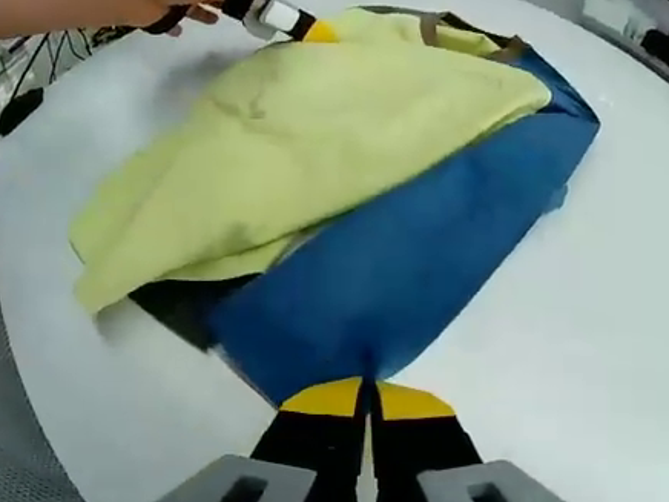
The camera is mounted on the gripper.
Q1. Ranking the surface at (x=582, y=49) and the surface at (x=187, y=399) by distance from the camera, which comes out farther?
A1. the surface at (x=582, y=49)

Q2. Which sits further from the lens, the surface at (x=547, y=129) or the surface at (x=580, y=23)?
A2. the surface at (x=580, y=23)

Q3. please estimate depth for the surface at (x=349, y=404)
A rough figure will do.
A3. 4 in

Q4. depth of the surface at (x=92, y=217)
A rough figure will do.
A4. 7 in

